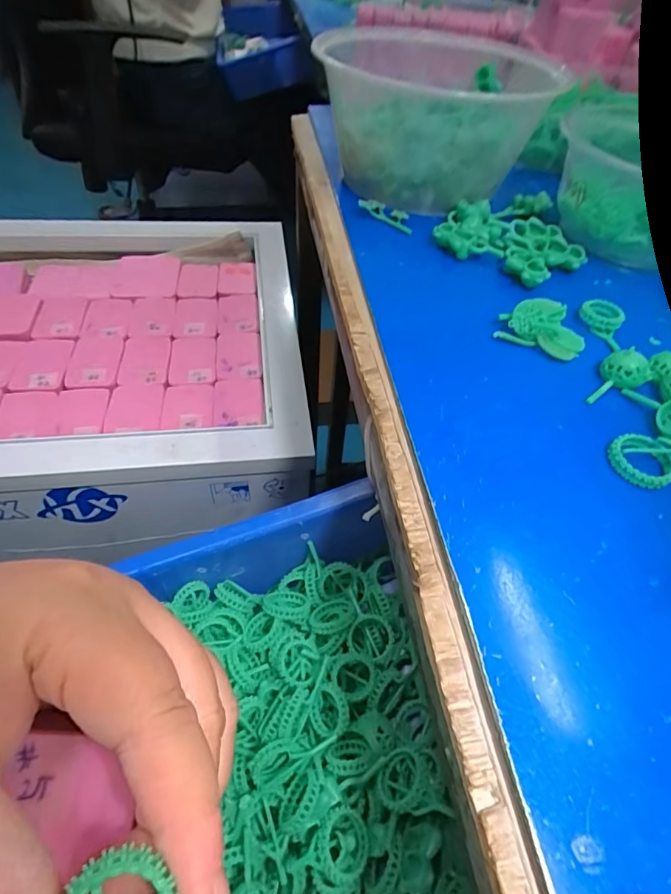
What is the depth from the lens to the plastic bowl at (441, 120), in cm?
34.2
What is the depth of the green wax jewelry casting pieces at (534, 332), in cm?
24.4
